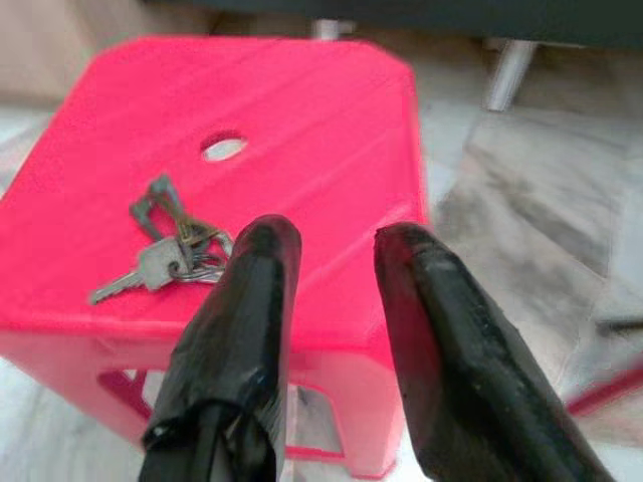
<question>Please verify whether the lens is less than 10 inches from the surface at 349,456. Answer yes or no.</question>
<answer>No.</answer>
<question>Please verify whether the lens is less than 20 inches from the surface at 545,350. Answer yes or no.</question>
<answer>No.</answer>
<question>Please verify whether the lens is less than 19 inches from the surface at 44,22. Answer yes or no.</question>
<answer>No.</answer>
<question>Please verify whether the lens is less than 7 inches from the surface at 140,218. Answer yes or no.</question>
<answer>No.</answer>
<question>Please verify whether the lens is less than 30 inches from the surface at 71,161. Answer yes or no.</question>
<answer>Yes.</answer>
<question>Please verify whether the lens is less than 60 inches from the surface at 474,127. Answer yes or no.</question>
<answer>Yes.</answer>
